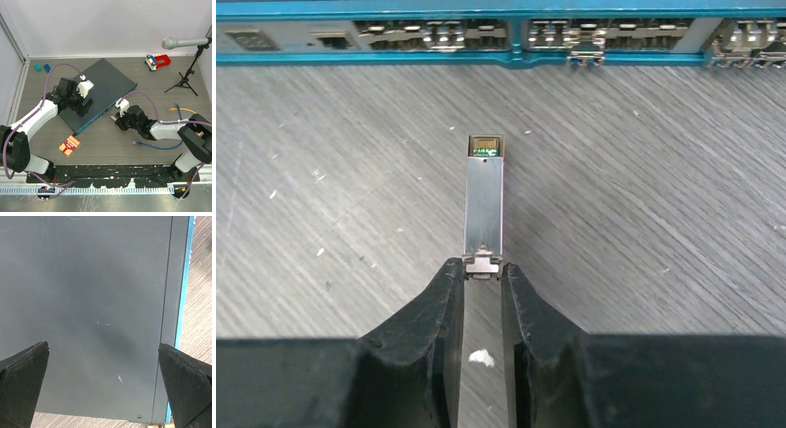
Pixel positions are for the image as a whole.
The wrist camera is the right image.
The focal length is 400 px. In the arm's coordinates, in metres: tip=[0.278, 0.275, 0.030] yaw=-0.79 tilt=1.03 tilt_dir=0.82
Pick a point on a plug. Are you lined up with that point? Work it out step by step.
Plug: pixel (483, 204)
Going straight down, the gripper lands at: (482, 272)
Error right in the picture ≈ 0.001 m
Error up in the picture ≈ 0.023 m
Picture right, in the arm's axes = (cos(yaw), sin(yaw)) = (cos(-0.79), sin(-0.79)) = (0.704, -0.710)
Picture up, in the arm's axes = (-sin(yaw), cos(yaw)) = (0.710, 0.704)
Move = error right · picture right + error up · picture up = 0.001 · (0.704, -0.710) + 0.023 · (0.710, 0.704) = (0.017, 0.015) m
New position = tip + move = (0.278, 0.275) + (0.017, 0.015) = (0.295, 0.290) m
Length of the move = √(0.017² + 0.015²) = 0.023 m
Lined up (within 0.02 m)? 0.023 ≥ 0.02, so no
